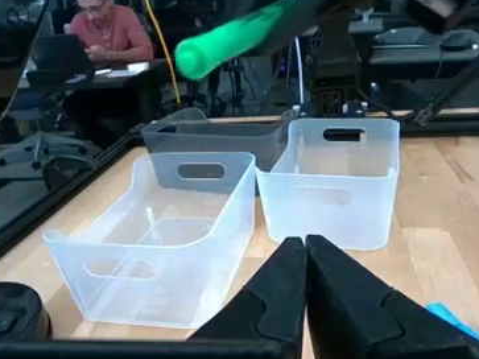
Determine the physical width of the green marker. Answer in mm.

17 mm

